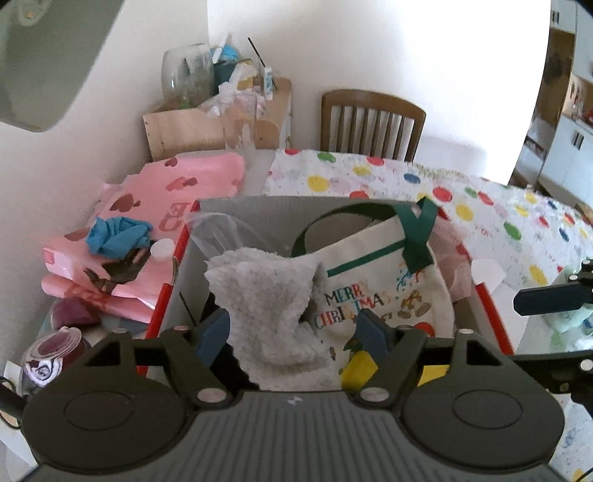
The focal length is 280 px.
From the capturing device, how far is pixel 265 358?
0.182 m

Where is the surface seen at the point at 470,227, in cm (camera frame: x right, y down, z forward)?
(32.1, -3.7, 43.1)

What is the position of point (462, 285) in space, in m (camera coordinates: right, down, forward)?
(0.151, 0.034, 0.214)

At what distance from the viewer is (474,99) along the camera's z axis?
38.13 inches

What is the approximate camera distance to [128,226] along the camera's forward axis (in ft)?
1.221

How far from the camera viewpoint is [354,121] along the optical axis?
1111 mm

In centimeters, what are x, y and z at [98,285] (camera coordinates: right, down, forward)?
(-23.7, 4.6, 27.5)

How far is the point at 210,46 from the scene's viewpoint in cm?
89.7

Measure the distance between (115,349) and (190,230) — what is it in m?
0.186

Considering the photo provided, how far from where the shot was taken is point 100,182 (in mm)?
461

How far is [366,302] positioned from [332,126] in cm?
107.9

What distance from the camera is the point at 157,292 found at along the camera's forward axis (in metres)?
0.286

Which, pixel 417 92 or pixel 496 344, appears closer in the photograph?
pixel 496 344

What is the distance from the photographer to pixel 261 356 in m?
0.184

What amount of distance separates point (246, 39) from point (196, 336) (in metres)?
1.191

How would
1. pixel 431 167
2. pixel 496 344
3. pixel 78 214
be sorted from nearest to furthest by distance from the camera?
pixel 496 344, pixel 78 214, pixel 431 167

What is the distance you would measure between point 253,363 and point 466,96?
1.386m

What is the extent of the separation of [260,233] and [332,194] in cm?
21.3

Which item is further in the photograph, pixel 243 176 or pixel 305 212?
pixel 243 176

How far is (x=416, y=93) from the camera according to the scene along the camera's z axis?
100.6cm

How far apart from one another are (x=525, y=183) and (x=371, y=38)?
2389 millimetres

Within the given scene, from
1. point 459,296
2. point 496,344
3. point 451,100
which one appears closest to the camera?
point 496,344

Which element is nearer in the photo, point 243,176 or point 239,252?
point 239,252
